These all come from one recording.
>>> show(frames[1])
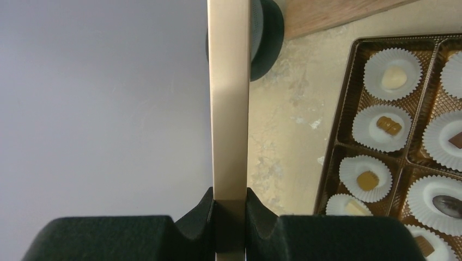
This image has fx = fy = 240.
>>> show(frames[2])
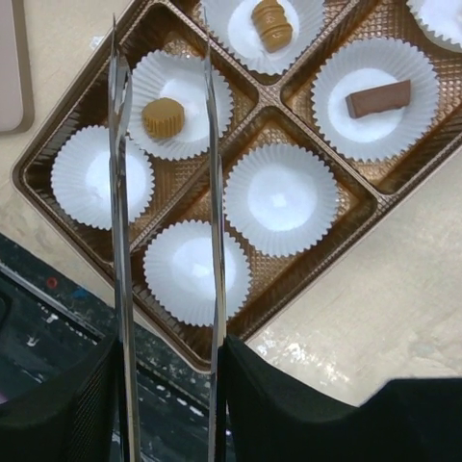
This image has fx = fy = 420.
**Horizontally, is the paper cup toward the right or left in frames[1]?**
Right.

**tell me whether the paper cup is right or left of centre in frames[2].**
Right.

